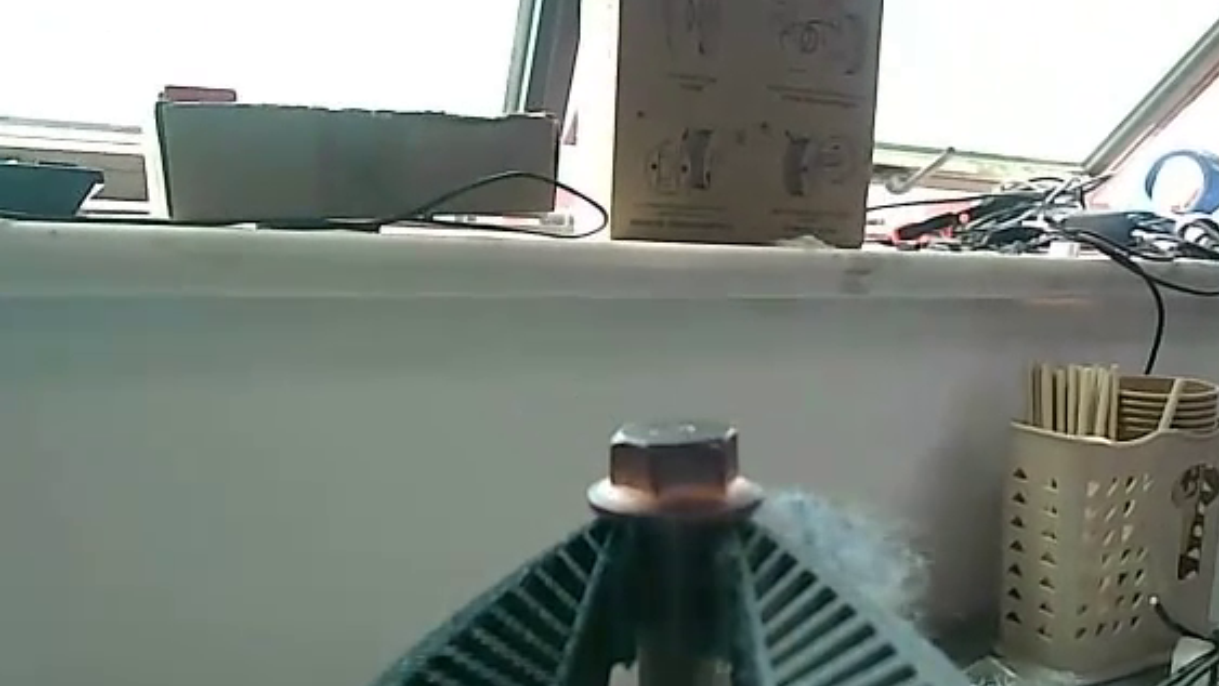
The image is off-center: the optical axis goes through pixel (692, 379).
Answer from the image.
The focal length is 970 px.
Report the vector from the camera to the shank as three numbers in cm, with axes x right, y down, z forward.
(-0.2, 3.1, 11.8)
